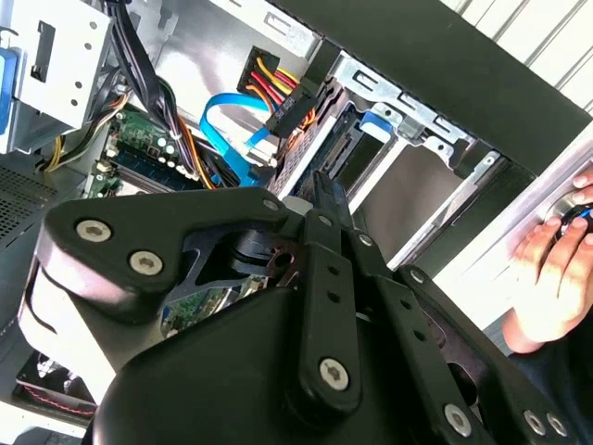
Prompt: Estimate depth: the spot at pixel column 473, row 138. (in centimetres) Digits only.
Response: 18.5

Prompt: Checking: how far is the spot at pixel column 304, row 372 from my camera right now, in centimetres? Digits only.
Response: 6.3

Prompt: Does the camera see the spot at pixel column 232, row 34 at a greater distance than the spot at pixel column 256, row 181? Write 1 for yes and 0 for no.
Response: 1

Prompt: Which sits in front relative to the camera, the spot at pixel column 233, row 385 or the spot at pixel column 108, row 59?
Response: spot at pixel column 233, row 385

Prompt: From the camera, how far is the spot at pixel column 590, row 275, in centimetres? Digits only.
Response: 36.2

